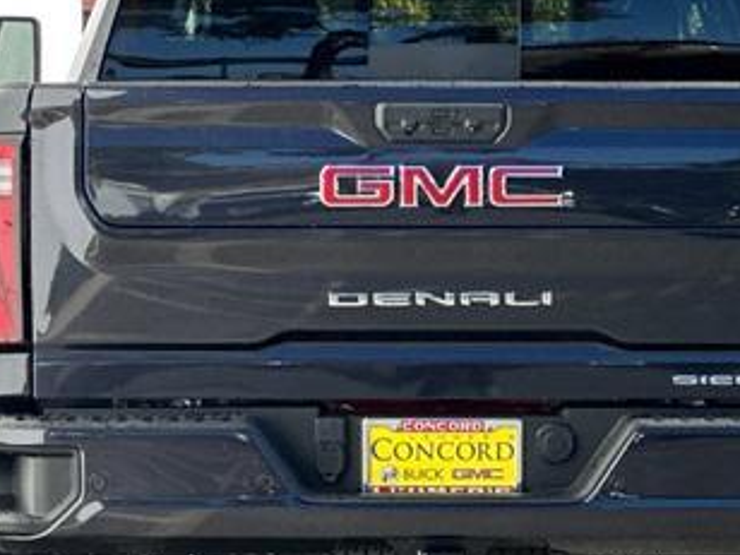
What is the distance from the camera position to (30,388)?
694cm

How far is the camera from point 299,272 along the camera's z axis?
6.91 m

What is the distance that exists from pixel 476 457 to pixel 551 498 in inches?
6.6

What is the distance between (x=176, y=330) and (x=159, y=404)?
153 mm

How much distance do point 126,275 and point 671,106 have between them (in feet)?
3.65

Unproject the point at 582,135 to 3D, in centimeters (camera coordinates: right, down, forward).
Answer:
(41, -28, 692)

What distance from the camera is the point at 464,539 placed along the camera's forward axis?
6.95 meters

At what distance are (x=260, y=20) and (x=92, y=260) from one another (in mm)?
1531

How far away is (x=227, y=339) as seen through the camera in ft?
22.7

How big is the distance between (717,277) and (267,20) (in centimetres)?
177

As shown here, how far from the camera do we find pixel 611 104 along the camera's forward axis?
6.92 metres

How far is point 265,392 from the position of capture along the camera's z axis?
6.91m

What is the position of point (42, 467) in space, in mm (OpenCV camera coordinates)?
(-638, 370, 6908)

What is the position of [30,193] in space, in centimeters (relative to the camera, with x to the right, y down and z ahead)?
(-66, -16, 693)

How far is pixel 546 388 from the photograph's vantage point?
272 inches

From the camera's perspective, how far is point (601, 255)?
691 centimetres

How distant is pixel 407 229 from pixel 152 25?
5.40 feet

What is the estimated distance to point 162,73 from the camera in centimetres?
825
